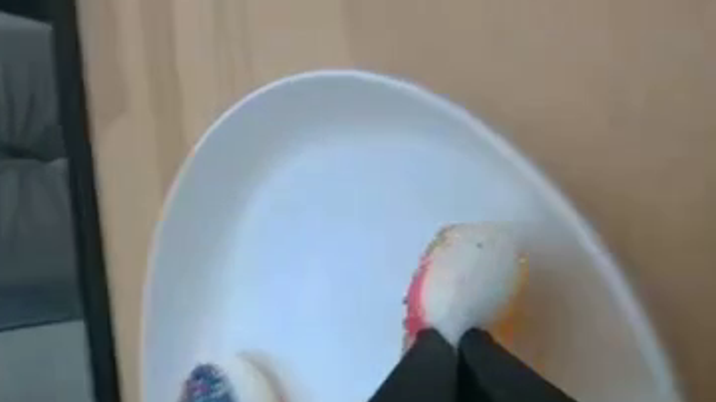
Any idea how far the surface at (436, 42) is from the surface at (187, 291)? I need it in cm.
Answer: It comes to 12.6 cm.
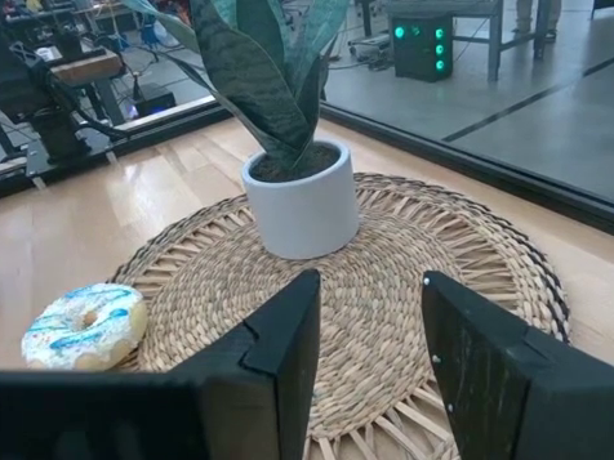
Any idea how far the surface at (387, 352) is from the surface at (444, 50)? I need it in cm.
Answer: It comes to 293.5 cm.
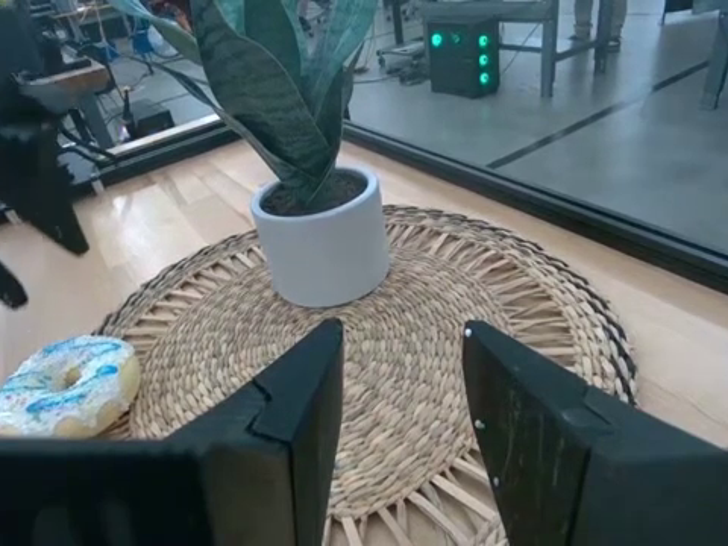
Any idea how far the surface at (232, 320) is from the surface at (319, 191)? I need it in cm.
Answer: It comes to 12.0 cm.
